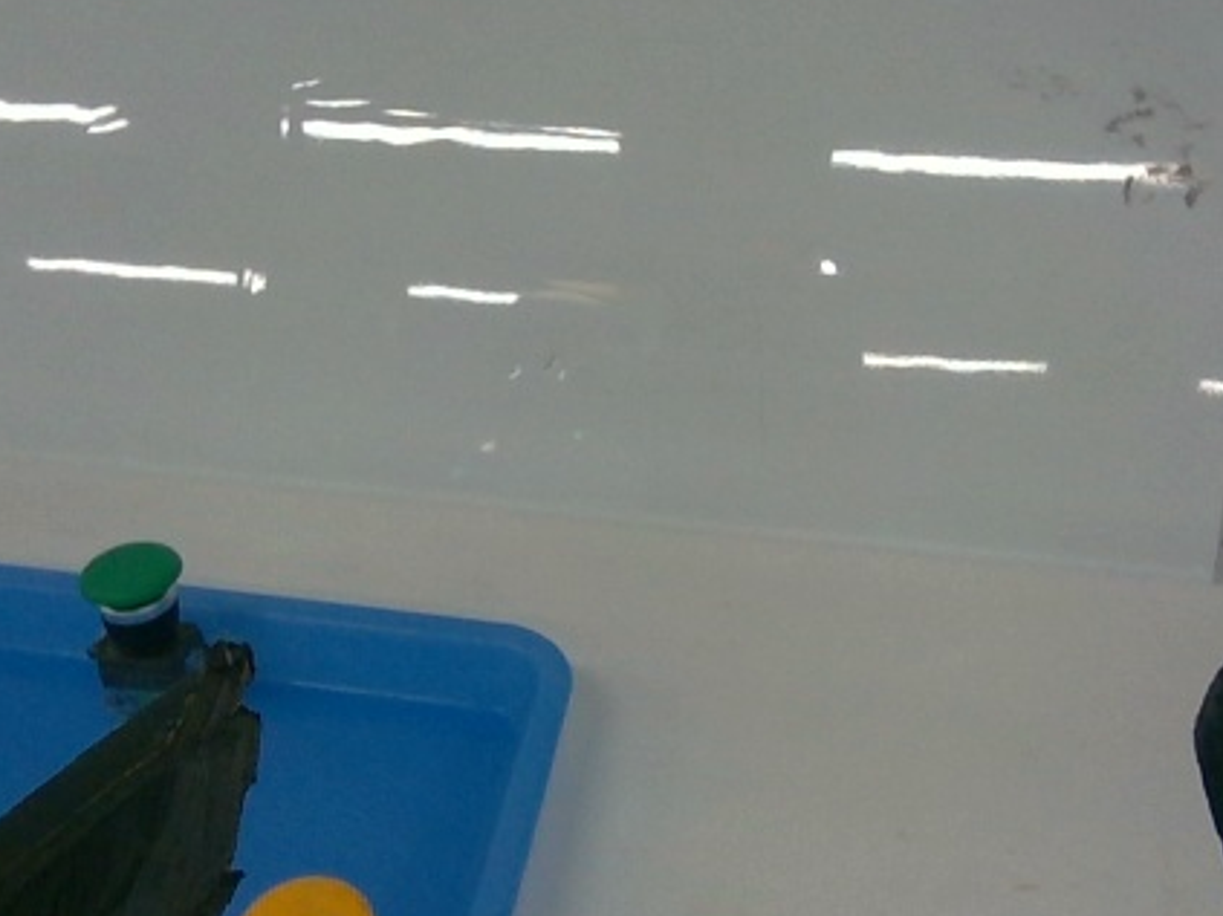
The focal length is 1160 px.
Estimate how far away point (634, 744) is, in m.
0.477
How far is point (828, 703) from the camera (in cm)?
50.1
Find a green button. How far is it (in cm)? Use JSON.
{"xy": [128, 576], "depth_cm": 44.6}
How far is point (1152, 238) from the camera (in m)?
0.581
